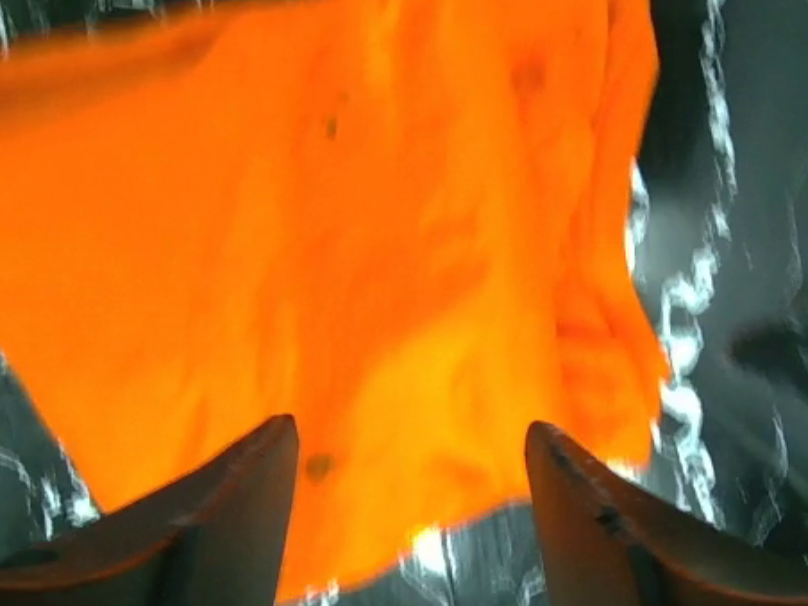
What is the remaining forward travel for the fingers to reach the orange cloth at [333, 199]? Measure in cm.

9.5 cm

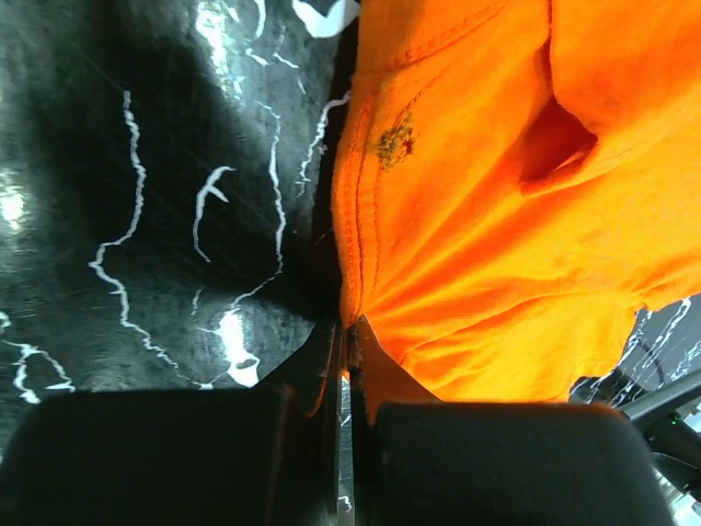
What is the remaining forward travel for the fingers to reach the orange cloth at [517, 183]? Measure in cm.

3.6 cm

